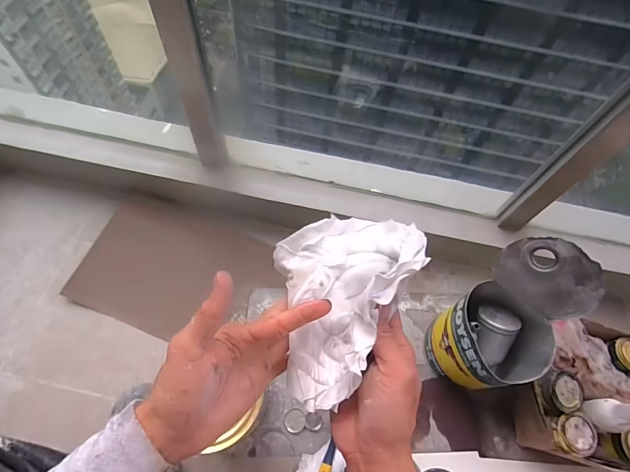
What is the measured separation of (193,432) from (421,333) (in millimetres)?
631

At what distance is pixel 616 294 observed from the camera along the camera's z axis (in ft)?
2.862

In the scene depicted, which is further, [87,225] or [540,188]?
[87,225]

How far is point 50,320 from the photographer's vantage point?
759 mm

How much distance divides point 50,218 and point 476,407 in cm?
103.2

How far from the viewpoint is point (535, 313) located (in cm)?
63.8

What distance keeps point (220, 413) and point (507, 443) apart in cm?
67.5

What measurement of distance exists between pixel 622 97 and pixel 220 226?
0.858 metres

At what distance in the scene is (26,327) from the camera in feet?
2.454

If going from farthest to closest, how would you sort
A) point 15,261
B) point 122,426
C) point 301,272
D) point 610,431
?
point 15,261 → point 610,431 → point 301,272 → point 122,426

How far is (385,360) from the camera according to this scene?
0.273 meters

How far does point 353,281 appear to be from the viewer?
0.328m

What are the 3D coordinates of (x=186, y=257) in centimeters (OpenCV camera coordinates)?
(-32.2, 5.4, 90.3)

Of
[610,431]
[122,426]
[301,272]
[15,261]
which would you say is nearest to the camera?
[122,426]

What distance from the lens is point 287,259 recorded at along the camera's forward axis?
325 millimetres

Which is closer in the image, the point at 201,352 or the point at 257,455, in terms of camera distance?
the point at 201,352

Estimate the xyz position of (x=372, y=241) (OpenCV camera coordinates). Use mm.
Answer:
(53, 5, 334)

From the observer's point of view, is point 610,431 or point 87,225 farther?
point 87,225

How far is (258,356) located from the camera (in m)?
0.311

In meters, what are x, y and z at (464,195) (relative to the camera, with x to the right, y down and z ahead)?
(0.346, -0.094, 0.834)

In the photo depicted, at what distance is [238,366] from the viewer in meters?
0.292

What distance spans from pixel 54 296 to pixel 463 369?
85.0cm

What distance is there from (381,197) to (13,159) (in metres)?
0.861
